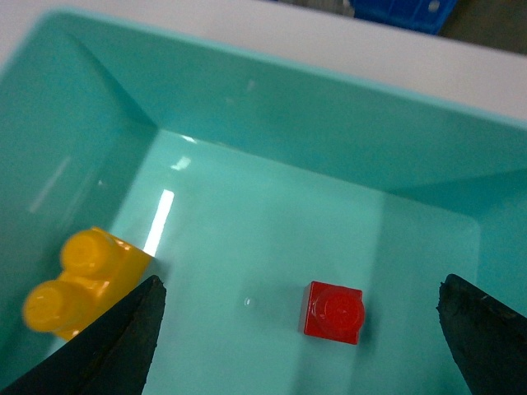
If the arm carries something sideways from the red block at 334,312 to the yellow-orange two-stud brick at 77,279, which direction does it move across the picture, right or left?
left
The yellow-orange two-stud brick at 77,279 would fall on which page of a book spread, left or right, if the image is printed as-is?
left
